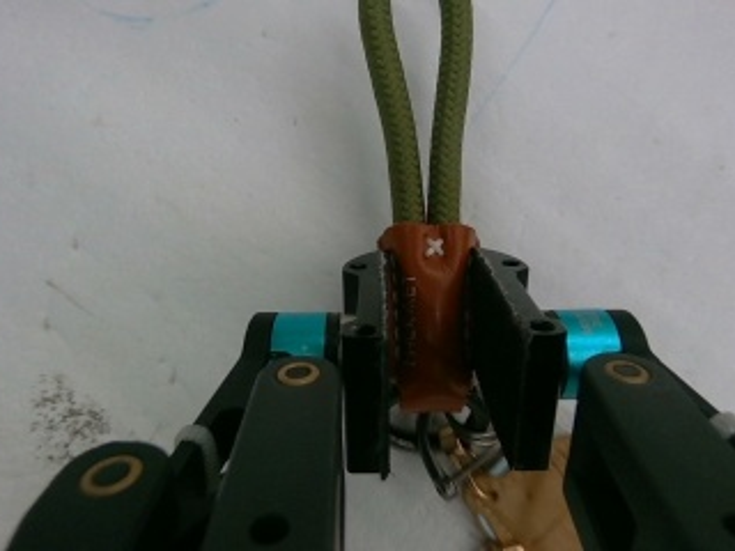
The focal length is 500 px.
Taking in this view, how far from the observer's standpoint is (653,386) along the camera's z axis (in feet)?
0.208

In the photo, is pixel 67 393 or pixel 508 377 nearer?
pixel 508 377

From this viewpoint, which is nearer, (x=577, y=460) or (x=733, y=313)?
(x=577, y=460)

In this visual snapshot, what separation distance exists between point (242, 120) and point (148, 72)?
2.8 centimetres

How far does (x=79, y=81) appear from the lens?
0.130 m

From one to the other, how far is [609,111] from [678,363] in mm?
69

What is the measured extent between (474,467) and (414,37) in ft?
0.367

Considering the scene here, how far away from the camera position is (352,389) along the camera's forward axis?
74mm

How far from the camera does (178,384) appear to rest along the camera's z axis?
0.123 metres

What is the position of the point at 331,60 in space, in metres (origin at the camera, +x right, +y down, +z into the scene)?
(-0.009, -0.057, 0.132)

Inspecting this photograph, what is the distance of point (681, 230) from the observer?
0.129 m

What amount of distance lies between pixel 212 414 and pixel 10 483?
85 millimetres

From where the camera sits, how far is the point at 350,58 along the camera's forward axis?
5.19 inches

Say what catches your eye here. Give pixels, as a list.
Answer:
- green cord keychain (451, 115)

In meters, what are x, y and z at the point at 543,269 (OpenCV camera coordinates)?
(0.045, -0.001, 0.128)

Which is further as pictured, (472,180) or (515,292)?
(472,180)

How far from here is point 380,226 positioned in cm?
12.8

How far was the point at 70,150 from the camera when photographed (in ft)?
0.421
